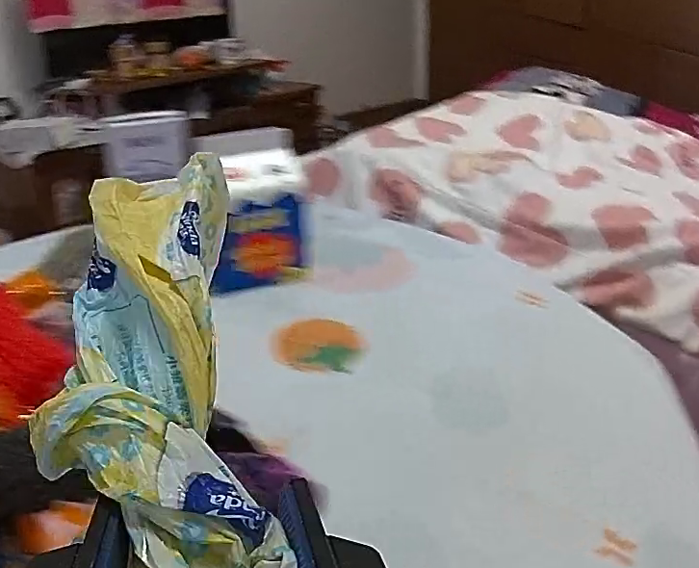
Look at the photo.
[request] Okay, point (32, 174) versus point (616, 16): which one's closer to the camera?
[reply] Point (32, 174).
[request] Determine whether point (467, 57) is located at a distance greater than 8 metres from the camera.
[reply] No
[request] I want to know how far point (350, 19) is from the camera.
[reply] It's 3.49 metres away.
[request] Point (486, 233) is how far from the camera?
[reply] About 0.90 metres.
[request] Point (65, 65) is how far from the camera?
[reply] It's 1.90 metres away.
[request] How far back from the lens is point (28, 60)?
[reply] Maybe 1.91 metres.
